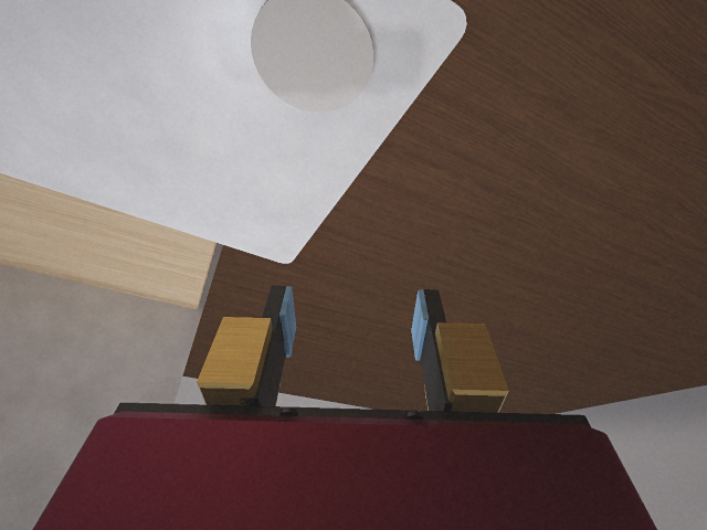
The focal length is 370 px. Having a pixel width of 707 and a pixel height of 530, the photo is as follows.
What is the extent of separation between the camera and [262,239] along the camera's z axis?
0.492 metres

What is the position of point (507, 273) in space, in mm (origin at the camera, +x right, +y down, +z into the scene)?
(842, 45, 2038)

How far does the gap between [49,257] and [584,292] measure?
7.891ft

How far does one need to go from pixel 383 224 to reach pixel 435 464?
1687 millimetres

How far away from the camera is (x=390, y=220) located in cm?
172.4

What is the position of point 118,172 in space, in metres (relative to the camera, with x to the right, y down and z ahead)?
(-0.255, -0.100, 0.405)

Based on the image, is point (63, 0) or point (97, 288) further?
point (97, 288)

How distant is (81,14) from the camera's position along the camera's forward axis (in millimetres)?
272

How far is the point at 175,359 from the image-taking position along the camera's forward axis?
639mm

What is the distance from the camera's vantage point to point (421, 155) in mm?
1398

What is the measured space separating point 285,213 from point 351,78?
0.624 ft

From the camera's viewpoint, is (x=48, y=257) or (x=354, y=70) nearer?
(x=354, y=70)

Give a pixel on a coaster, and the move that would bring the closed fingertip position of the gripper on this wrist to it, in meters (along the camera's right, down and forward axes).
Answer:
[313, 52], offset (-0.031, -0.178, 0.129)

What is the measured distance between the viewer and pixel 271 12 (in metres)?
0.259

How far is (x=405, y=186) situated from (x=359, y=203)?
0.224 m

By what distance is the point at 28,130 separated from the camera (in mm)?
364

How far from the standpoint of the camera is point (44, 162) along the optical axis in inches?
15.72
